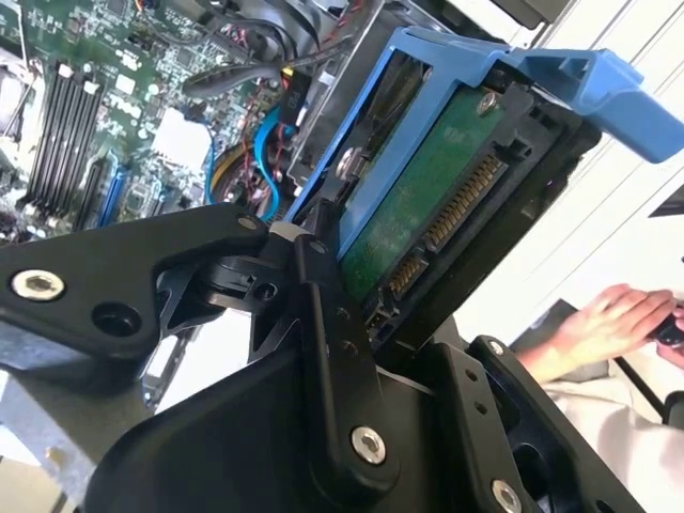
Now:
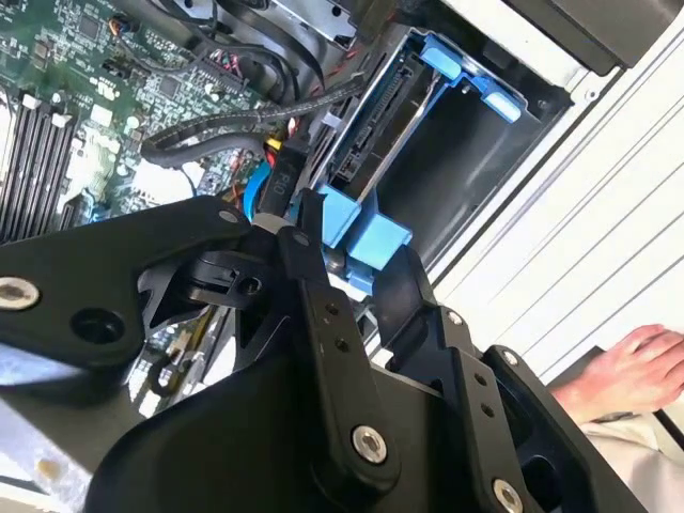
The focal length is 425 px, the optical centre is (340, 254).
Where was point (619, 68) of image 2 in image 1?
[543, 24]
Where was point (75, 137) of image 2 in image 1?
[101, 104]
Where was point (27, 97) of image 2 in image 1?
[63, 67]
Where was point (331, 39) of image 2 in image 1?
[326, 9]
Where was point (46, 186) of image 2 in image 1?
[75, 149]
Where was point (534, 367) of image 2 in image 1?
[510, 316]
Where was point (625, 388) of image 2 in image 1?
[596, 343]
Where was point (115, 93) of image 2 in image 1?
[138, 64]
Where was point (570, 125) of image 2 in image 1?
hidden
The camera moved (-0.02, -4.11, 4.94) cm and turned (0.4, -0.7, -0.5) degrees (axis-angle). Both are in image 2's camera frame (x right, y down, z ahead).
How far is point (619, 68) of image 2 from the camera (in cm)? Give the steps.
Same point in image 1: (543, 24)
Lens distortion: small
With the camera's turn undone = (543, 24) rotated by (-0.4, 0.7, 0.5) degrees = (551, 28)
Parallax in x = 551 - 619 = -68 px
Pixels from centre = 551 - 340 = 211 px
Depth = (focal length · move right - pixels from centre · move ahead) / parallax = (425 · (-0.02) - 211 · 4.94) / (-68) = (-8.5 - 1042.34) / (-68) = -1050.84 / (-68) = 15.5 cm
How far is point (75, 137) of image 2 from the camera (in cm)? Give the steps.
Same point in image 1: (101, 104)
Lens distortion: small
With the camera's turn undone = (101, 104) rotated by (-0.4, 0.7, 0.5) degrees = (110, 106)
Parallax in x = 110 - 75 = 35 px
Pixels from centre = 110 - 340 = -230 px
Depth = (focal length · move right - pixels from centre · move ahead) / parallax = (425 · (-0.02) - (-230) · 4.94) / 35 = (-8.5 - (-1136.2)) / 35 = 1127.7 / 35 = 32.2 cm
